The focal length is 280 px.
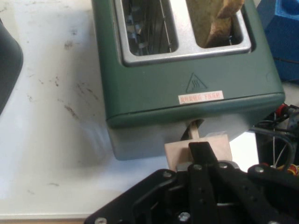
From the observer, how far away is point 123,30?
20.0cm

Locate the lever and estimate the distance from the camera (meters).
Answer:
(198, 149), 0.166 meters

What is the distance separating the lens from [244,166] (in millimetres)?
334

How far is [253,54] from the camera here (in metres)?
0.199

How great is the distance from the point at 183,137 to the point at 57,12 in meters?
0.269

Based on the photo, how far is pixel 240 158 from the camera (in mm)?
338

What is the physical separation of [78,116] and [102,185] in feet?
0.290

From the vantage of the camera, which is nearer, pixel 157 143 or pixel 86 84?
pixel 157 143

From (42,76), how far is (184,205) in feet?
0.925

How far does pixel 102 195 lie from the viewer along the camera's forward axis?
315mm

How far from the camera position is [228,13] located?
0.658 feet

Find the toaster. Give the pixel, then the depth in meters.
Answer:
(187, 70), 0.191 meters

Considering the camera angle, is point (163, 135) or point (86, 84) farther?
point (86, 84)

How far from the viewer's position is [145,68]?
190mm

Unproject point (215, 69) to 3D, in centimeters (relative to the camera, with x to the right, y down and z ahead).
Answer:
(4.5, -2.9, 19.3)

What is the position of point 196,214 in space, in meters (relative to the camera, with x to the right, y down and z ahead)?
(0.016, 0.035, 0.098)

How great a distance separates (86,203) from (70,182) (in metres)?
0.030

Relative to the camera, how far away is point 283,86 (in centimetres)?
100.2

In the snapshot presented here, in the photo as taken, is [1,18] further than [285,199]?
Yes
